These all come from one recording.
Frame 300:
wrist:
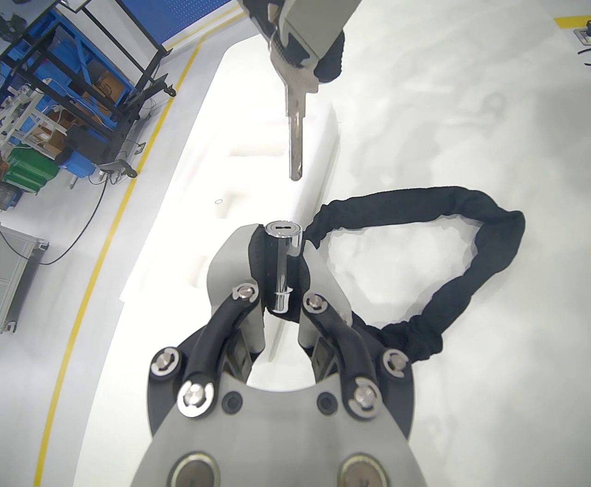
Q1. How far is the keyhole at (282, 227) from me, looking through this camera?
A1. about 11.7 centimeters

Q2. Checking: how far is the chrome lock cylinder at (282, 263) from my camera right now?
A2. about 10.9 centimeters

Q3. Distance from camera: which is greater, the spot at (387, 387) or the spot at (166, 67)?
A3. the spot at (166, 67)

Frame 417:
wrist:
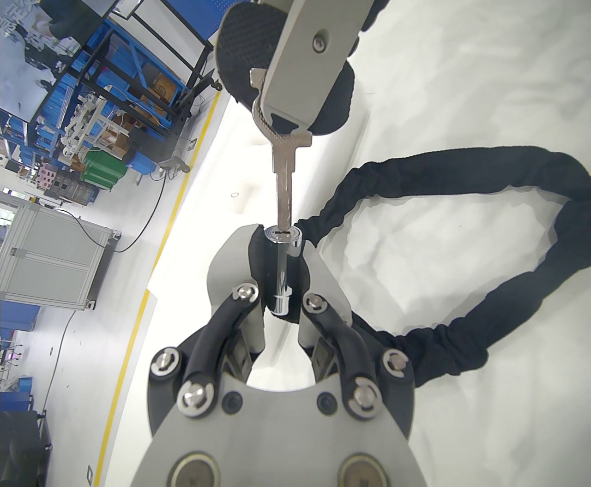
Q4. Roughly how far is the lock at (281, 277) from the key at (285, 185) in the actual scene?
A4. about 4.6 centimeters

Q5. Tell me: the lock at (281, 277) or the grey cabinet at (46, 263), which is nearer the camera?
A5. the lock

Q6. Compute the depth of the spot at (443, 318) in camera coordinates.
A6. about 14.6 centimeters

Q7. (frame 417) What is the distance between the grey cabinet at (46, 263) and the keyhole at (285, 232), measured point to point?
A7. about 319.1 centimeters

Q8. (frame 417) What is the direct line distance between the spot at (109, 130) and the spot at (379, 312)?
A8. about 328.6 centimeters

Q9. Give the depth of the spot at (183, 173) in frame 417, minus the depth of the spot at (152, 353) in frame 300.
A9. 179.1 centimeters

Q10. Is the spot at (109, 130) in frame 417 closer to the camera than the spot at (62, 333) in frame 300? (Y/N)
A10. N

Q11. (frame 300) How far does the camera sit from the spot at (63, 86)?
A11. about 178.8 centimeters

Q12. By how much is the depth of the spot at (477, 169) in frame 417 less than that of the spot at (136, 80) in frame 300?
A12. 234.6 centimeters

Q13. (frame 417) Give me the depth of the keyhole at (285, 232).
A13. about 11.3 centimeters

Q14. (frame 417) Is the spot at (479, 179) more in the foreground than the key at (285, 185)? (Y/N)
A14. N

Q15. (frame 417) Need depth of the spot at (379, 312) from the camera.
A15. about 17.1 centimeters

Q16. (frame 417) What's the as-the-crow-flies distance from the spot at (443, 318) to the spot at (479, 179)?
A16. about 10.1 centimeters

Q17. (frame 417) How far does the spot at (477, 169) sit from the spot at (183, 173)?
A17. about 229.3 centimeters

